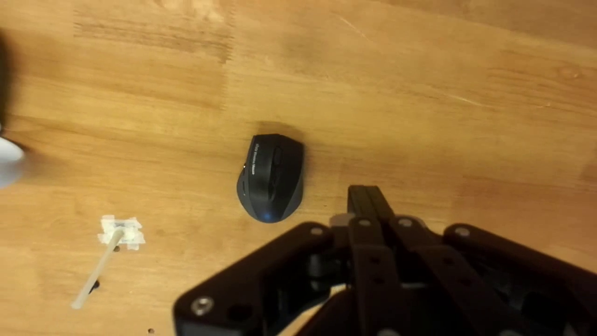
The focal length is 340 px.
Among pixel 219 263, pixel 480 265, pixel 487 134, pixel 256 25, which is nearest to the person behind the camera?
pixel 480 265

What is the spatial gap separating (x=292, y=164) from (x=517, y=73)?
252mm

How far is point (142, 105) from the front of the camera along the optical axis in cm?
33.3

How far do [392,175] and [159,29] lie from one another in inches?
10.97

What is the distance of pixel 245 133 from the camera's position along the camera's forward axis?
0.353m

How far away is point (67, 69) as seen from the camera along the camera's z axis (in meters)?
0.314

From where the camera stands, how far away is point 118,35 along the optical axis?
0.307 m

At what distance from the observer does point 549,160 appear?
0.402 m

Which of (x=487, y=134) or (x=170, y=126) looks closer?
(x=170, y=126)

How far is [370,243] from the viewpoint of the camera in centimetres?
11.2

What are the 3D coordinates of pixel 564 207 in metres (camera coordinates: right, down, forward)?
(0.333, 0.048, 0.431)

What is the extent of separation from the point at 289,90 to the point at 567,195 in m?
0.369

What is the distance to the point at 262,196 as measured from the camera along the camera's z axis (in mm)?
341

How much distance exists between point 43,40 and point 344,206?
0.334m

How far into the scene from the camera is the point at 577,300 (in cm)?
9.2

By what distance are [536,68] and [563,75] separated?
3.3 cm

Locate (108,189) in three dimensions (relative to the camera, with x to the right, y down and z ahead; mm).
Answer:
(-203, 21, 364)

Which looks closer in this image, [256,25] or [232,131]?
[256,25]

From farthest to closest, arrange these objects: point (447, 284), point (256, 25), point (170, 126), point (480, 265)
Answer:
point (170, 126) > point (256, 25) > point (480, 265) > point (447, 284)

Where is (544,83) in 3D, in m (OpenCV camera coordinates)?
(0.259, -0.091, 0.363)

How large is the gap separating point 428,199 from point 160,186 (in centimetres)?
30.6

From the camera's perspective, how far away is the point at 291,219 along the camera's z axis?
39.9 centimetres

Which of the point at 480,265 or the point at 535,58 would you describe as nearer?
the point at 480,265
